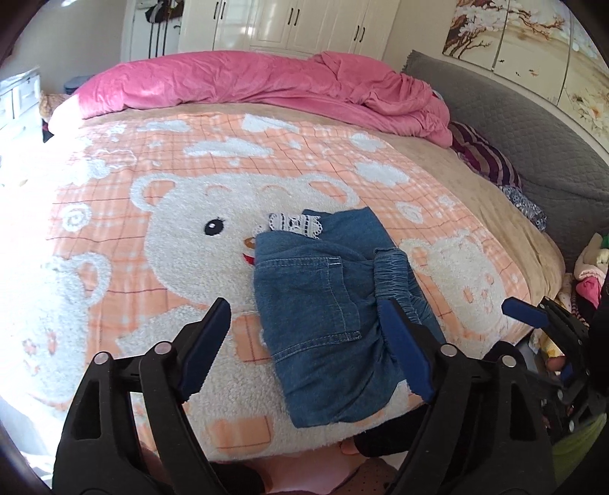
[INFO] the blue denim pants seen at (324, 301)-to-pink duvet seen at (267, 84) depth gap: 49.4 centimetres
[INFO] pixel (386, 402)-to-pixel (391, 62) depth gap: 193.3 centimetres
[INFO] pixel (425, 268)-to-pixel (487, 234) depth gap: 13.4 centimetres
